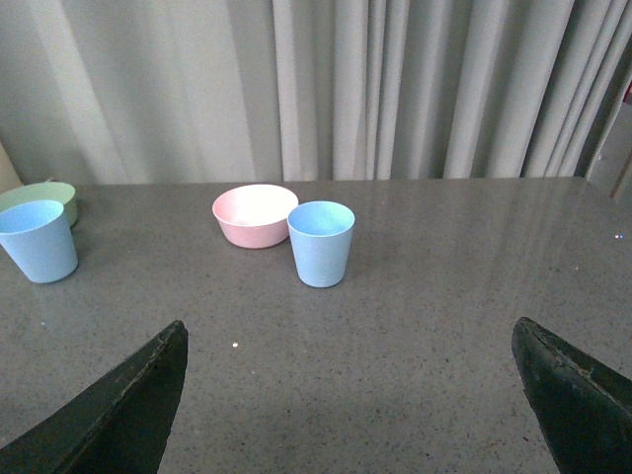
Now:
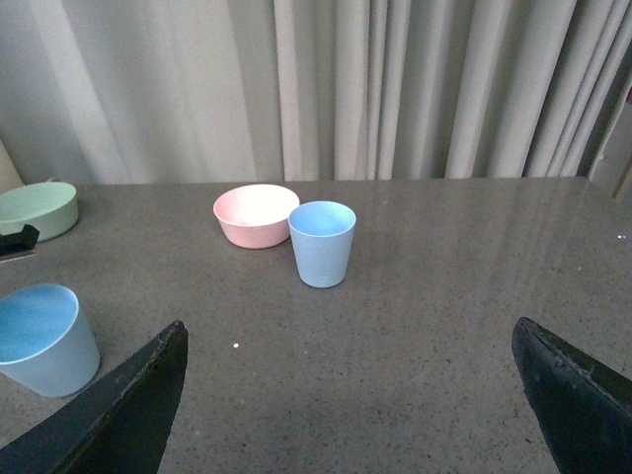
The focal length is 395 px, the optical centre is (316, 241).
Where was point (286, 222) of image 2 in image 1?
[285, 222]
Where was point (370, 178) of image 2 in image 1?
[369, 178]
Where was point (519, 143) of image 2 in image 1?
[518, 143]
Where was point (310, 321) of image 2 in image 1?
[309, 320]
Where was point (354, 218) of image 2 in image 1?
[352, 218]
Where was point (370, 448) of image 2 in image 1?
[369, 447]
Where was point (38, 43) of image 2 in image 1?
[37, 44]
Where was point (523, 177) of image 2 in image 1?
[522, 177]
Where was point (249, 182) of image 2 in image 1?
[248, 182]
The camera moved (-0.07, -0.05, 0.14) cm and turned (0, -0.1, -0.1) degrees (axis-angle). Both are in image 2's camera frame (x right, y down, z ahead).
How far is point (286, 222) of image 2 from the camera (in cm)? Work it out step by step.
Match in image 1: (285, 222)
Lens distortion: small
Corrected for the turn = (285, 222) rotated by (0, 0.1, 0.1) degrees = (286, 222)
Disparity in x = 286 - 286 = 0 px, too small to triangulate
Estimated depth ≈ 52.6 cm
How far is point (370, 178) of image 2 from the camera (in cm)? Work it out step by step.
Match in image 1: (369, 178)
Lens distortion: small
Corrected for the turn = (369, 178) rotated by (0, 0.1, 0.1) degrees = (370, 178)
Disparity in x = 370 - 370 = 0 px, too small to triangulate
Estimated depth ≈ 72.1 cm
